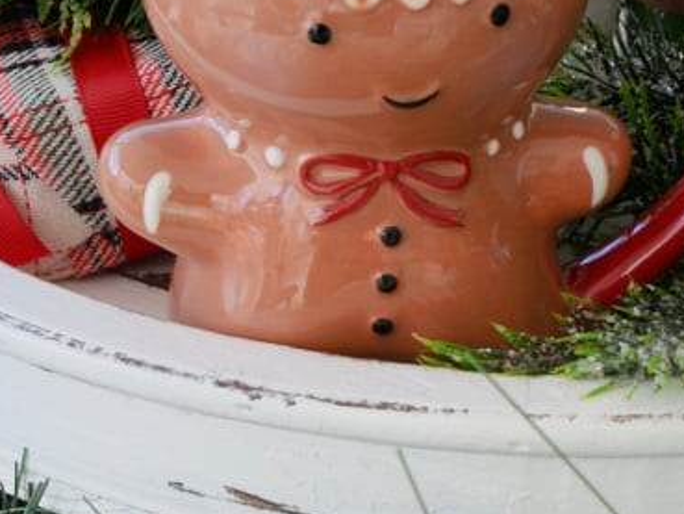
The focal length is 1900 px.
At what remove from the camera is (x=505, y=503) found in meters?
0.46

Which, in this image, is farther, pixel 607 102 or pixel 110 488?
pixel 607 102

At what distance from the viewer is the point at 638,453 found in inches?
17.6

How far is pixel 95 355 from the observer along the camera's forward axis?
1.57 feet

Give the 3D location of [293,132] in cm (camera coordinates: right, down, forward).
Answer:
(-1, -3, 48)

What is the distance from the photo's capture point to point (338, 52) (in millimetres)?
449

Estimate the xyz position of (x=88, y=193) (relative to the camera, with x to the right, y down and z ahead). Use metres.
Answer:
(-0.08, -0.02, 0.58)

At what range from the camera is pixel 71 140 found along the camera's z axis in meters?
0.59

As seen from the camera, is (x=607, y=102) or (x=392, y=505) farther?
(x=607, y=102)

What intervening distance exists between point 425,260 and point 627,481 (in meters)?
0.08

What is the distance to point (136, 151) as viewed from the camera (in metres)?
0.50

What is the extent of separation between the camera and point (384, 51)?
448 mm

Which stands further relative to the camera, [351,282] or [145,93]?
[145,93]

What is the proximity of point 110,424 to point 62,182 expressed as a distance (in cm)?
12

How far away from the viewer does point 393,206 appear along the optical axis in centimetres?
49

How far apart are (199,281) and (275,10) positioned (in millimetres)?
100

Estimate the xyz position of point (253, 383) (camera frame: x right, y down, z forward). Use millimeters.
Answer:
(-21, 30, 465)

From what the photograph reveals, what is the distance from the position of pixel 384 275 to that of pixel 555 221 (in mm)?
50

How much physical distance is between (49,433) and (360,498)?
0.28 ft

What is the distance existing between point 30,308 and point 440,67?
0.13m

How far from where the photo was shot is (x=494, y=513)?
1.52 feet
